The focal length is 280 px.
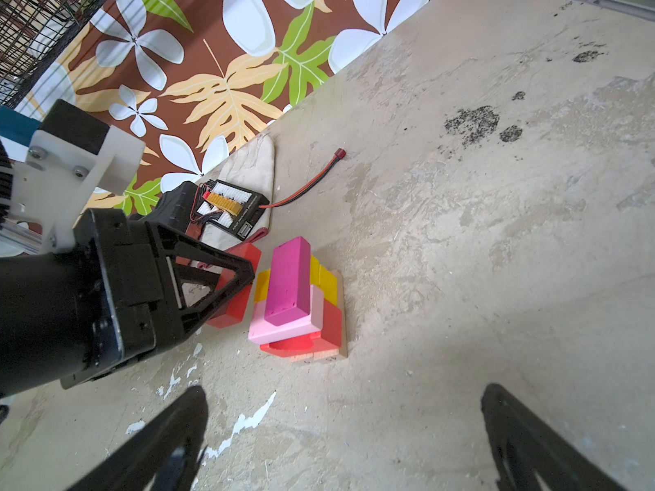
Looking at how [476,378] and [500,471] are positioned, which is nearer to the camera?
[500,471]

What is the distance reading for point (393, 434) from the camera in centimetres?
18.3

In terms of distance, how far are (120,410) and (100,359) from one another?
1.058ft

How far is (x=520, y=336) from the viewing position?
169 mm

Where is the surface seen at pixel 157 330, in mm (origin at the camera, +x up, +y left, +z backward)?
(-38, 80, -136)

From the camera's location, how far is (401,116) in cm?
34.9

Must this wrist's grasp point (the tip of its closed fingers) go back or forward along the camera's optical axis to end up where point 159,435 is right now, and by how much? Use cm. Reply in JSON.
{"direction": "back", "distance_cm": 1.7}

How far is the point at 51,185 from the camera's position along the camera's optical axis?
0.16m

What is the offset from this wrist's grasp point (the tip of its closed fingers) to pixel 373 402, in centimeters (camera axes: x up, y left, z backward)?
(-5.6, -3.0, -10.5)

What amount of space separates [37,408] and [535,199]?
0.79 m

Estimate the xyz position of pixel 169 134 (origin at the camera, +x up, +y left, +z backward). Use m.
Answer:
(0.228, 0.345, -0.627)

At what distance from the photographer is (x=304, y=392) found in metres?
0.23

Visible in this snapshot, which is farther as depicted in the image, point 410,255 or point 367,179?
point 367,179

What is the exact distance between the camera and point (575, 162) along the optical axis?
20.0 cm

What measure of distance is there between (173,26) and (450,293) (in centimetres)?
60.7

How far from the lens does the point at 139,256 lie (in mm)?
139

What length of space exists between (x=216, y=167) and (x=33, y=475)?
1.843ft

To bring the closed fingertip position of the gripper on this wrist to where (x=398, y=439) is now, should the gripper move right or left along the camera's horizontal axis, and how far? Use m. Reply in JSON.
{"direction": "right", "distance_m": 0.043}

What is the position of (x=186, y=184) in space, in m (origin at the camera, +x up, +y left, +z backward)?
(0.101, 0.245, -0.502)

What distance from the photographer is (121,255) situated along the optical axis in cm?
13.1

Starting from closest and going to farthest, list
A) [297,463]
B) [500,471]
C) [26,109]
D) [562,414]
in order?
[500,471], [562,414], [297,463], [26,109]

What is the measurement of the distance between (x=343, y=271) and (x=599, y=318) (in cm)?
18.9

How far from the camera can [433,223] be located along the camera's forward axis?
0.24m

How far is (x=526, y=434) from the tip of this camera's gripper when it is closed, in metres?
0.05

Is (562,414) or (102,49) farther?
(102,49)

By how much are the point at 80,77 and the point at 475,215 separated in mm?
711

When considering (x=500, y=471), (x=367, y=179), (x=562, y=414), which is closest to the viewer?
(x=500, y=471)
